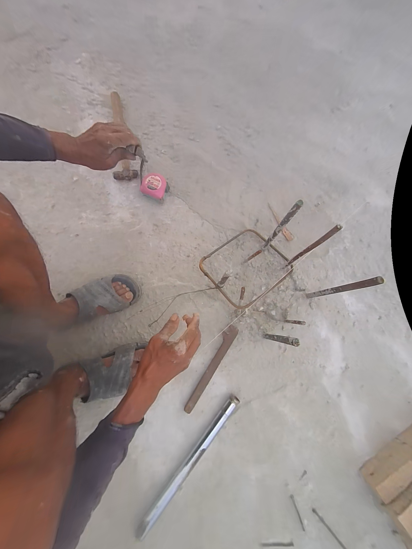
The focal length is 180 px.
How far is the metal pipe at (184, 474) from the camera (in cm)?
43.7
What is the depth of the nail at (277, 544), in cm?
41.6
